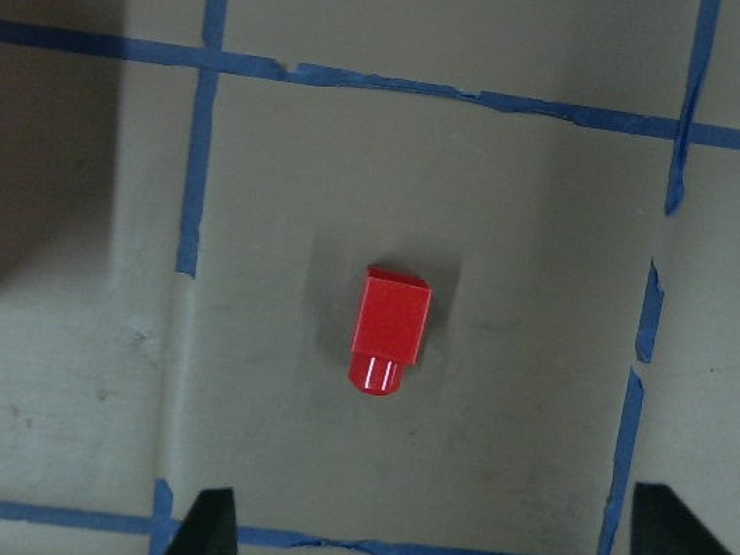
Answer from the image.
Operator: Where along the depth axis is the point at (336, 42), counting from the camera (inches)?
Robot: 12.2 inches
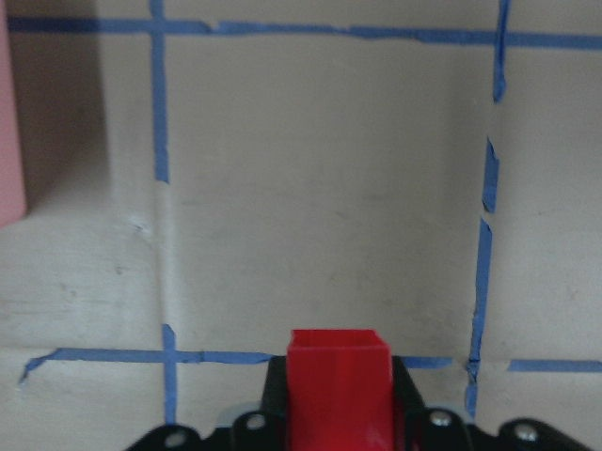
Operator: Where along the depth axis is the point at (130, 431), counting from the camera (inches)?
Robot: 13.8 inches
